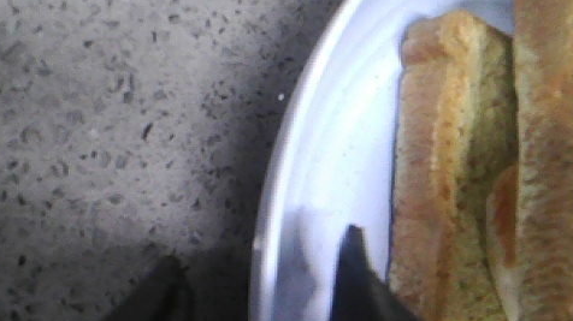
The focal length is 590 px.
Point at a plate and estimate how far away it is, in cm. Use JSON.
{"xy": [329, 176], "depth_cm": 14.8}
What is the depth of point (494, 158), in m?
0.15
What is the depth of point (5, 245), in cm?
11.2
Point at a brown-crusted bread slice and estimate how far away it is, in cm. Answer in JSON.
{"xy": [458, 142], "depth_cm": 14.8}
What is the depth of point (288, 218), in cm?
13.9
